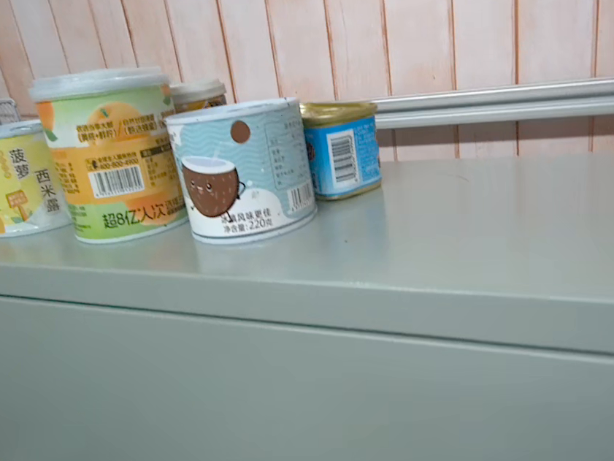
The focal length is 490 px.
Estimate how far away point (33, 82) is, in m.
0.269
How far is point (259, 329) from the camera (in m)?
0.225
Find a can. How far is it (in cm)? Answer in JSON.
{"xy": [239, 147], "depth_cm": 24.8}
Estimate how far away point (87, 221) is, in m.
0.287
